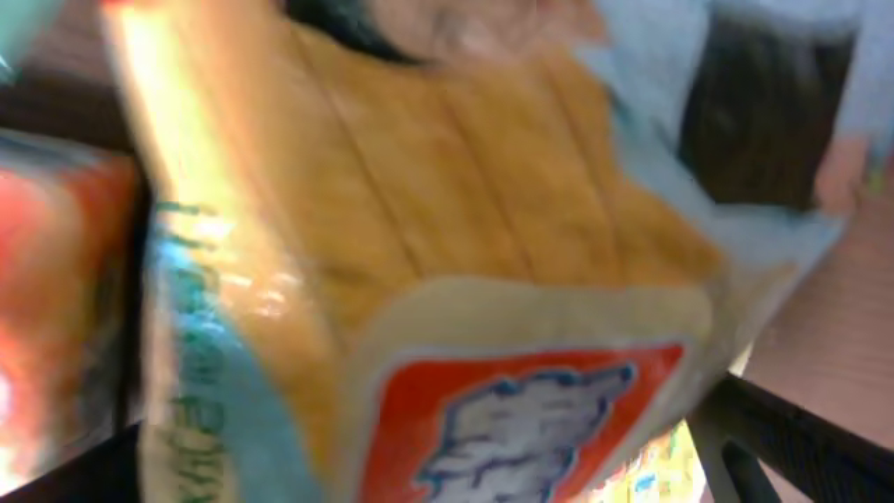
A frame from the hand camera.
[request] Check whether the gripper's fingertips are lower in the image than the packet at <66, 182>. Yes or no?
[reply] Yes.
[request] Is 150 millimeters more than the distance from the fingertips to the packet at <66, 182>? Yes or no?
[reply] Yes.
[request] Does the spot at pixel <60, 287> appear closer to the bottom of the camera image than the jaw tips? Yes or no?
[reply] No.
